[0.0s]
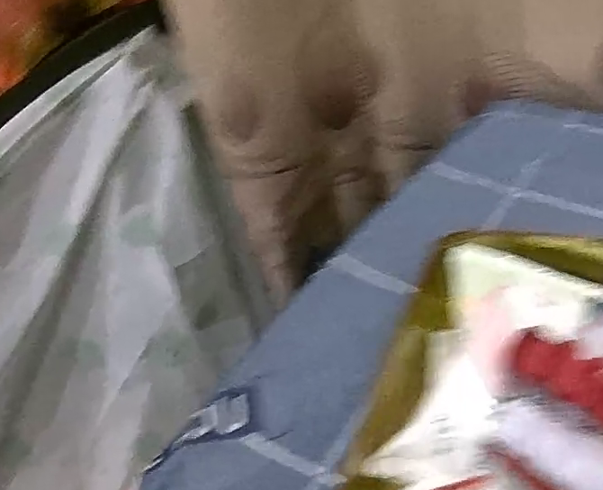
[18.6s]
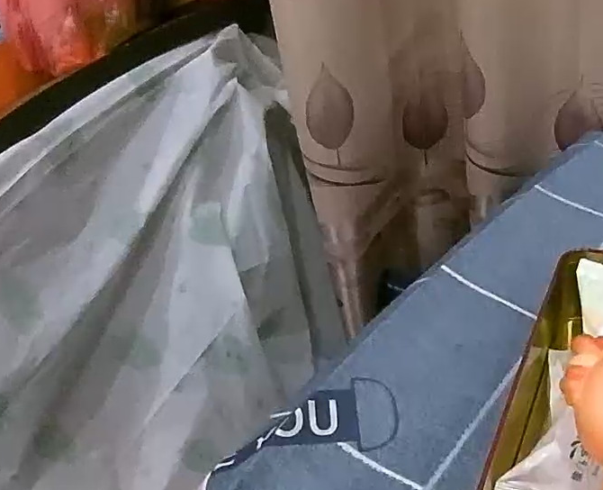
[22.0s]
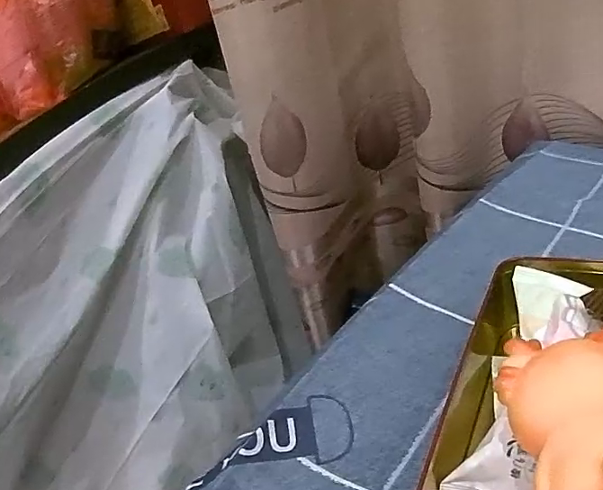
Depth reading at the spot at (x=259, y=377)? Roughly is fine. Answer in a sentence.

The camera is separated from the spot at (x=259, y=377) by 797 mm.

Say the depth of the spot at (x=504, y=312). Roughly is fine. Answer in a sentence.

As far as I can tell, the spot at (x=504, y=312) is 266 mm from the camera.

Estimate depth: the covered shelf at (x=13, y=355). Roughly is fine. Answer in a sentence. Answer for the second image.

Measured from the camera, the covered shelf at (x=13, y=355) is 540 mm away.

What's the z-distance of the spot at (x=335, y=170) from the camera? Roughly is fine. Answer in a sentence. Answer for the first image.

From where the picture was taken, the spot at (x=335, y=170) is about 730 mm away.

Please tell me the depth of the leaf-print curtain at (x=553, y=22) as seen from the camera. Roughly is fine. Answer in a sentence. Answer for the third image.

The distance from the camera to the leaf-print curtain at (x=553, y=22) is 462 mm.

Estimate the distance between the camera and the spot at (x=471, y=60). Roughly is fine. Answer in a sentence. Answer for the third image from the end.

The spot at (x=471, y=60) lies at roughly 540 mm from the camera.

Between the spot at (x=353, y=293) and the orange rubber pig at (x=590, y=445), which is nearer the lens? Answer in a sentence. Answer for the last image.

Of the two, the orange rubber pig at (x=590, y=445) and the spot at (x=353, y=293), the one nearest the camera is the orange rubber pig at (x=590, y=445).

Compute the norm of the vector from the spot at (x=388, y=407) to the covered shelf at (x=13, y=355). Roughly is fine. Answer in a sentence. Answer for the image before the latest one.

The vector from the spot at (x=388, y=407) to the covered shelf at (x=13, y=355) has a length of 456 mm.

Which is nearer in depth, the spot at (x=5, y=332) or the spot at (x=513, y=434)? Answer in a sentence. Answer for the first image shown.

Between the spot at (x=5, y=332) and the spot at (x=513, y=434), the lens is nearest to the spot at (x=513, y=434).

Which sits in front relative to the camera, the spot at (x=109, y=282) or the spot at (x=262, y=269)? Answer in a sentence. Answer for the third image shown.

Of the spot at (x=109, y=282) and the spot at (x=262, y=269), the one in front from the camera's view is the spot at (x=109, y=282).

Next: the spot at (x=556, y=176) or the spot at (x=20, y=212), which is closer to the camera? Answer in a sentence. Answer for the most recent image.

Of the spot at (x=20, y=212) and the spot at (x=556, y=176), the one nearer the lens is the spot at (x=556, y=176).

